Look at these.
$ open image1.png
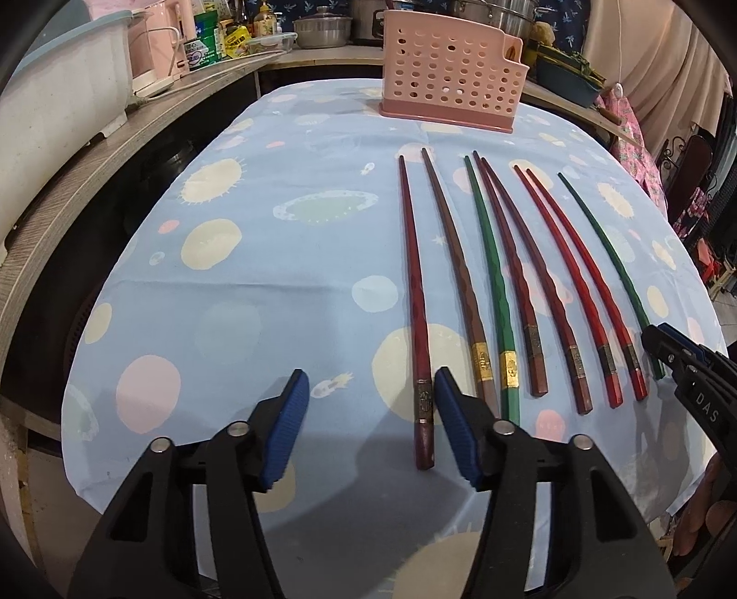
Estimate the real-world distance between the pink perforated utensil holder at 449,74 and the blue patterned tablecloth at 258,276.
Around 12.1 in.
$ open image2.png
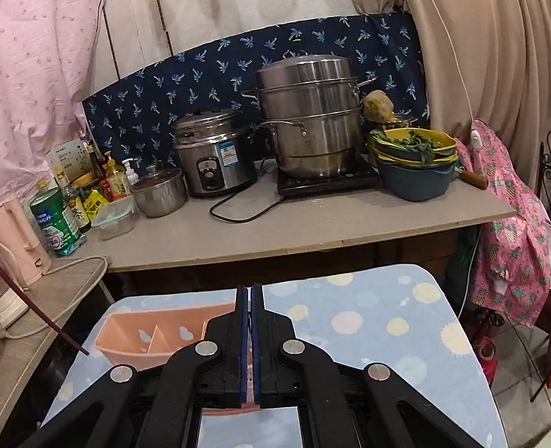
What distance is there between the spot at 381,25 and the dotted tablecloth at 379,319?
Looks like 38.7 in.
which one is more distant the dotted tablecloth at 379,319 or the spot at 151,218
I think the spot at 151,218.
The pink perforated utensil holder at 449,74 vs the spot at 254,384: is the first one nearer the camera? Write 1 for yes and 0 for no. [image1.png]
0
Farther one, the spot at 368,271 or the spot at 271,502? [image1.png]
The spot at 368,271, it's more distant.
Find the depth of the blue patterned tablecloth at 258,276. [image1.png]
Approximately 6.1 in.
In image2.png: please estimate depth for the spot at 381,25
29.8 in from the camera.
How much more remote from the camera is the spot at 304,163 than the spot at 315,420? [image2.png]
It's 25.7 in farther away.
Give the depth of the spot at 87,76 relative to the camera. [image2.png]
35.8 in from the camera.
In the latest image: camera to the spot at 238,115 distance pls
It's about 31.6 in away.
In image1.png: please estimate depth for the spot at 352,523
Somewhere near 3.5 in.
